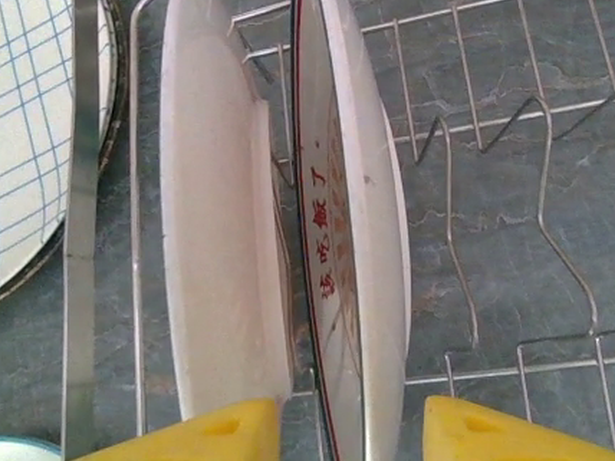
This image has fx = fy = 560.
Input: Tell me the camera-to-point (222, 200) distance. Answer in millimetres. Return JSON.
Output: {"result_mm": 121}
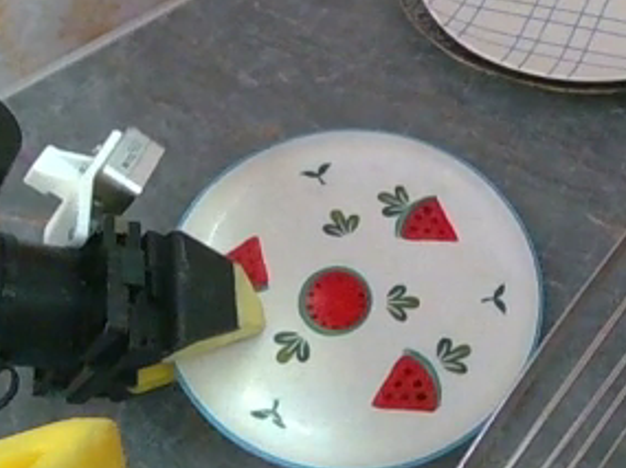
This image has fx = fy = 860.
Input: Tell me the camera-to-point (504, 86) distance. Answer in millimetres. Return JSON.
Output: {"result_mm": 561}
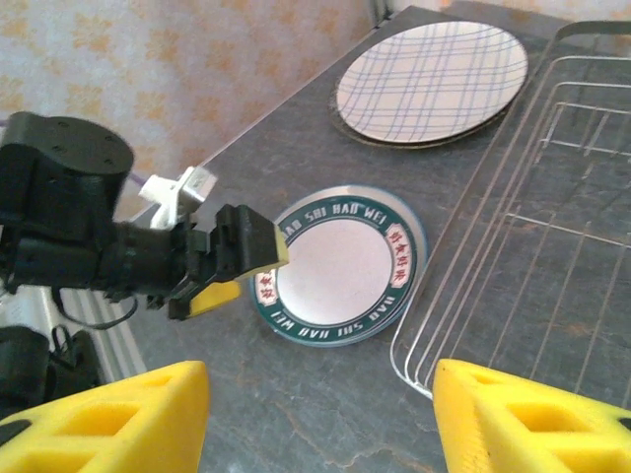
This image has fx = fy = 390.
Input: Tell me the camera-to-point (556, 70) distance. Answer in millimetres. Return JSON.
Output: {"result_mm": 506}
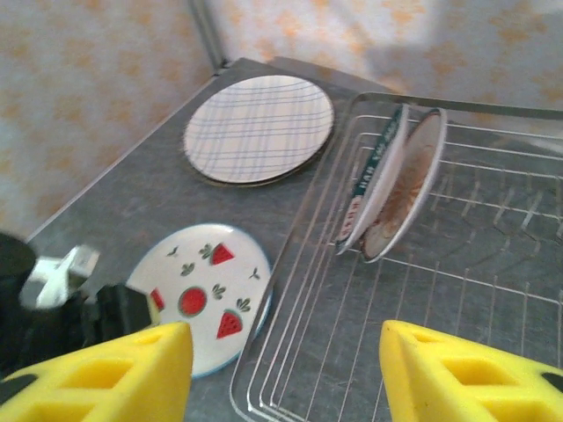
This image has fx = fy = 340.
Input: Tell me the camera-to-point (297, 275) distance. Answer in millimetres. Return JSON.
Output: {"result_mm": 446}
